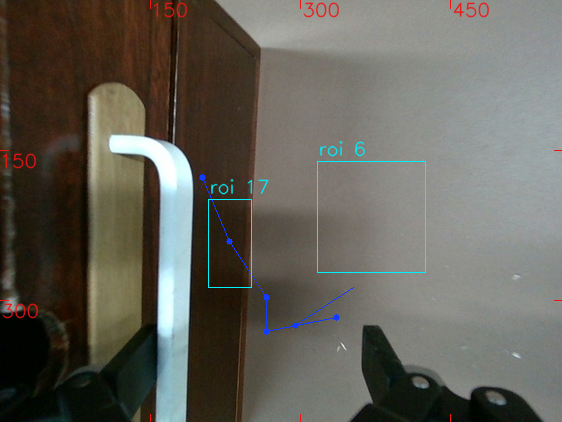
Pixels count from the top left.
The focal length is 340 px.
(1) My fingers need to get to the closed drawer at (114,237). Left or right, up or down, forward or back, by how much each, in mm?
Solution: 59 to the left, then 55 up, then 22 back
